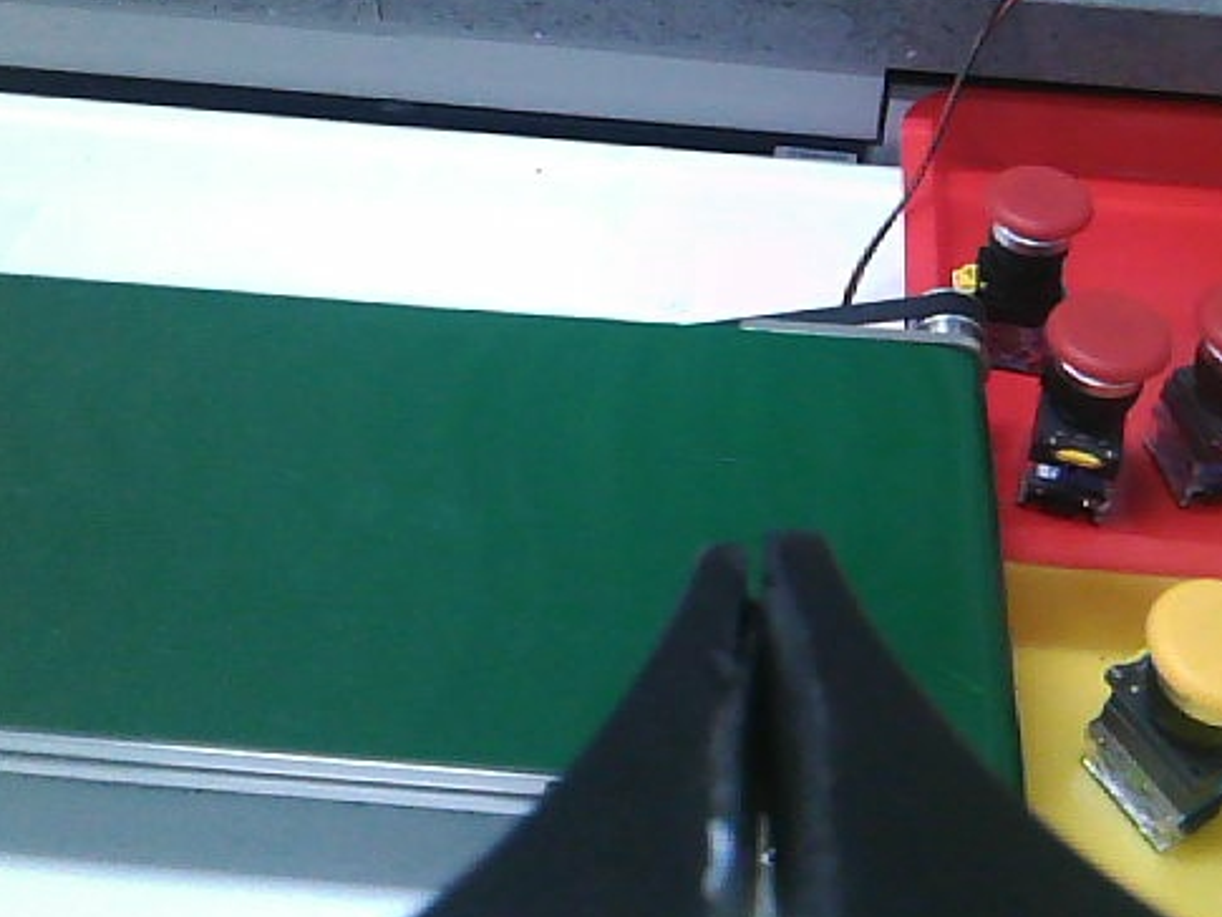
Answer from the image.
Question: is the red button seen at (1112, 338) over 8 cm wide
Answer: no

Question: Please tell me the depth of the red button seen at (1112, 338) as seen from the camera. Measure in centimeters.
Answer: 38.2

